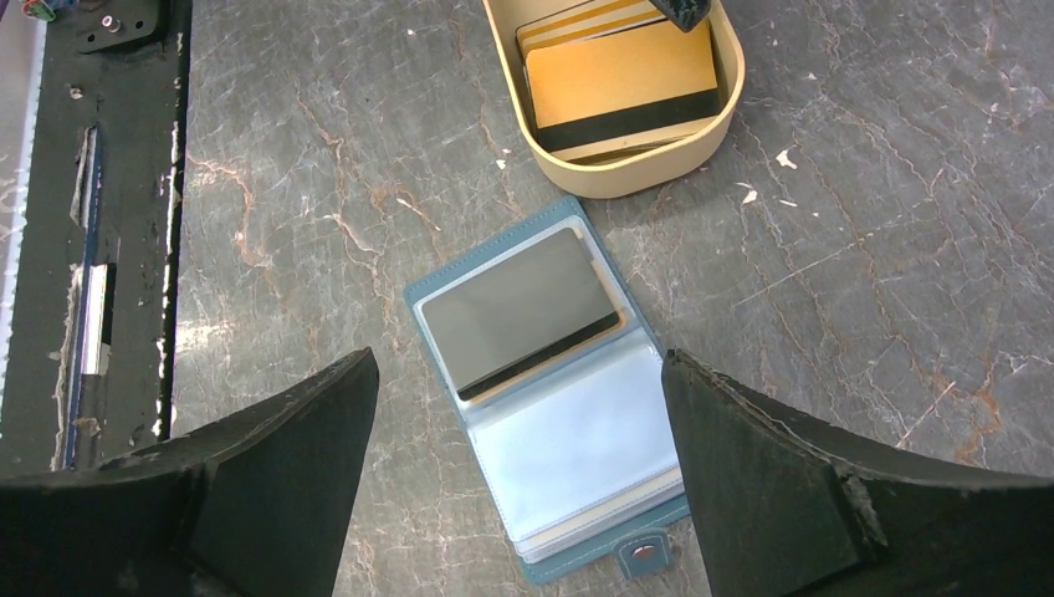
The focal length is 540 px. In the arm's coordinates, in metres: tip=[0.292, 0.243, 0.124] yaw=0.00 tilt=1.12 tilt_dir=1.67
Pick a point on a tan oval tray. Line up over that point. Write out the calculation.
Tan oval tray: pixel (628, 178)
Going straight down, the gripper lands at: (563, 386)
Gap right in the image ≈ 0.033 m
Gap up in the image ≈ 0.096 m
Image right, in the arm's axes = (cos(yaw), sin(yaw)) = (cos(0.00), sin(0.00)) = (1.000, 0.000)
Image up, in the arm's axes = (-sin(yaw), cos(yaw)) = (0.000, 1.000)
Move = gap right × image right + gap up × image up = 0.033 × (1.000, 0.000) + 0.096 × (0.000, 1.000) = (0.033, 0.096) m
Target = tip + move = (0.292, 0.243) + (0.033, 0.096) = (0.325, 0.339) m
Distance to move = √(0.033² + 0.096²) = 0.102 m
Lined up to begin with (within 0.02 m)? 0.102 ≥ 0.02, so no
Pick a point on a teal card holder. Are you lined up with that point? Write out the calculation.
Teal card holder: pixel (584, 440)
Going straight down, the gripper lands at: (563, 386)
Gap right in the image ≈ 0.009 m
Gap up in the image ≈ -0.025 m
Image right, in the arm's axes = (cos(yaw), sin(yaw)) = (cos(0.00), sin(0.00)) = (1.000, 0.000)
Image up, in the arm's axes = (-sin(yaw), cos(yaw)) = (0.000, 1.000)
Move = gap right × image right + gap up × image up = 0.009 × (1.000, 0.000) + (-0.025) × (0.000, 1.000) = (0.009, -0.025) m
Target = tip + move = (0.292, 0.243) + (0.009, -0.025) = (0.301, 0.218) m
Distance to move = √(0.009² + (-0.025)²) = 0.027 m
Lined up (within 0.02 m)? 0.027 ≥ 0.02, so no
